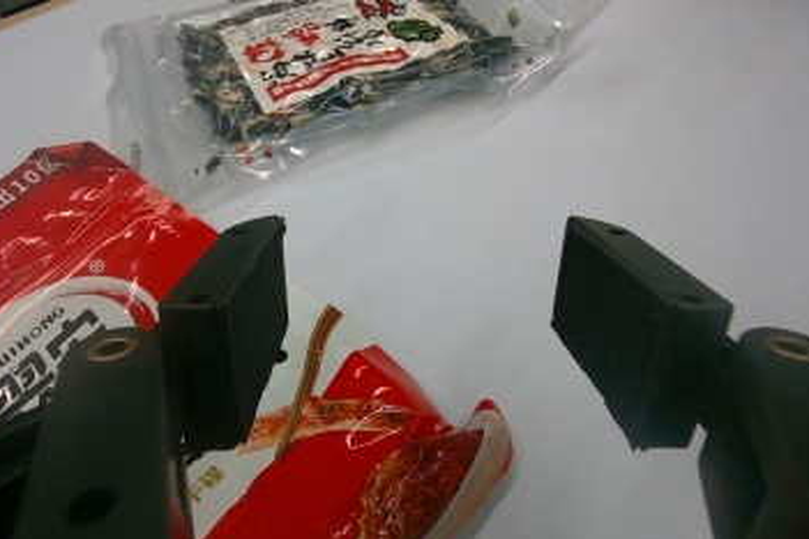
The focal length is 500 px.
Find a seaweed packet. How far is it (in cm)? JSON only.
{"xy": [243, 77], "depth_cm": 26.8}
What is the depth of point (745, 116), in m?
0.248
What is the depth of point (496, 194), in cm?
22.4
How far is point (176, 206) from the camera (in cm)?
20.3
